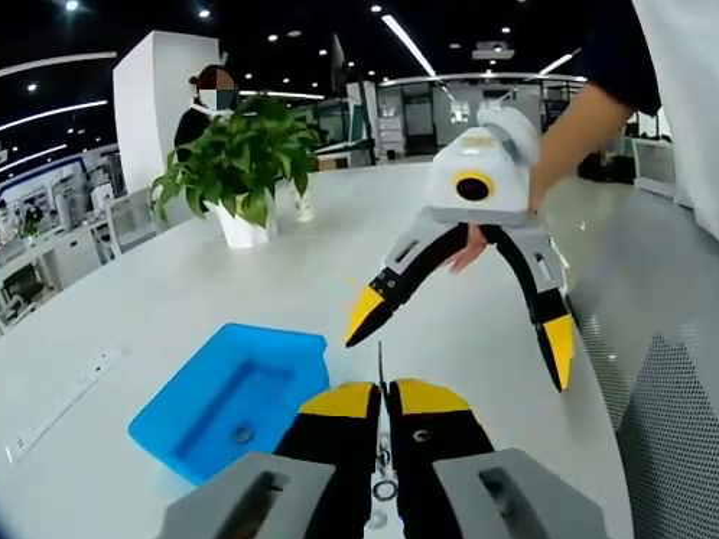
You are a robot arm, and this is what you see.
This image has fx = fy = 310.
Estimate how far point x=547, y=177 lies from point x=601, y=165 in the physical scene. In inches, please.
The distance is about 208.1 in.
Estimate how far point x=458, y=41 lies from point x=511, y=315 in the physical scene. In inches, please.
The distance is about 214.7 in.
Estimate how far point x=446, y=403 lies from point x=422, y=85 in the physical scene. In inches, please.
The distance is about 234.1 in.
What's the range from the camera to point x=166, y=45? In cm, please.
208.4 cm, roughly.
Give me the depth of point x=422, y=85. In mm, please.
Estimated at 4825 mm.
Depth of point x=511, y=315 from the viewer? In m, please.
0.326 m or so.
